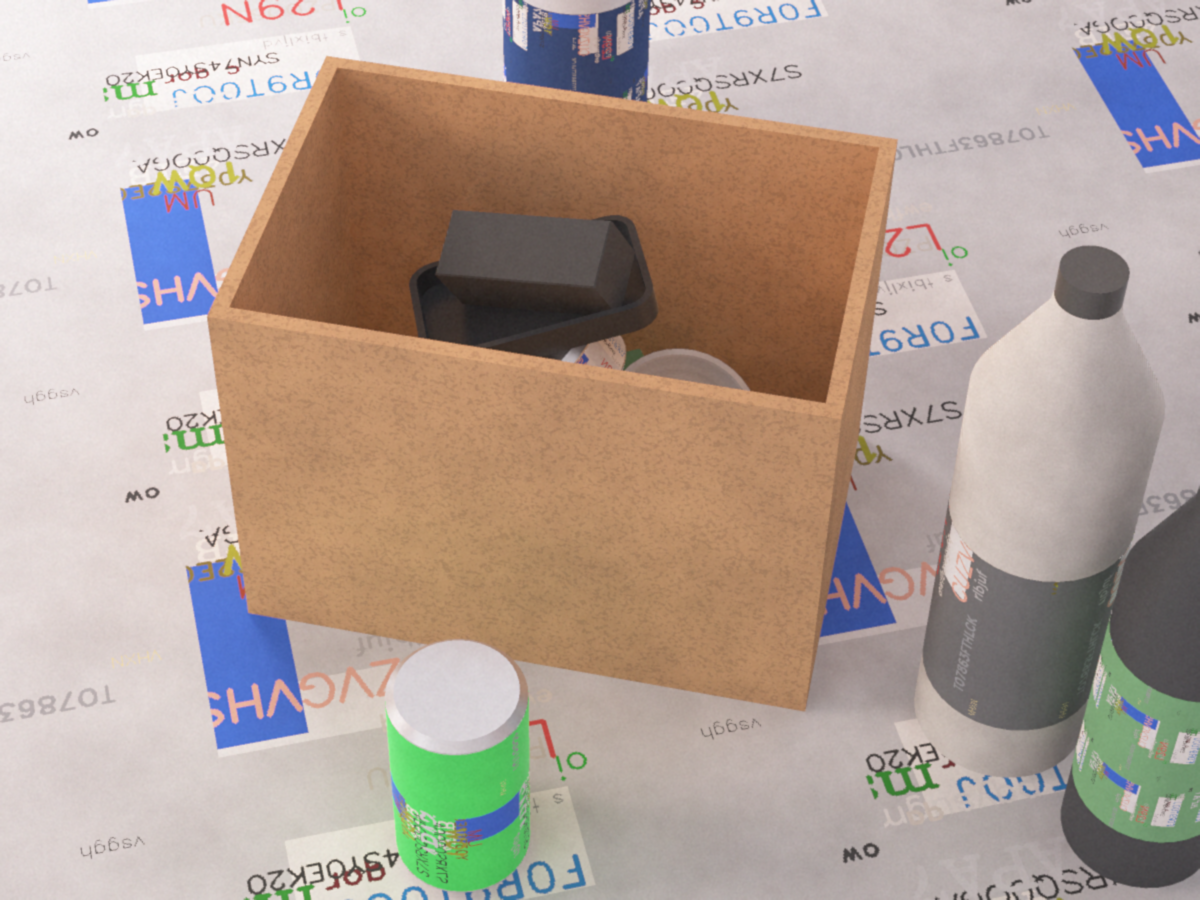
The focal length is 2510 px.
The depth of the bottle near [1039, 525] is 1.13 m.
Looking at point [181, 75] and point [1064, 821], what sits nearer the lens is point [1064, 821].
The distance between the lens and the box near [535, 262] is 1.25 m.
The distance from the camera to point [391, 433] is 1.21 m.
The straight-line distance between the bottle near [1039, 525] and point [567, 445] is 0.22 m.
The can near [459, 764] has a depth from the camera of 1.14 m.
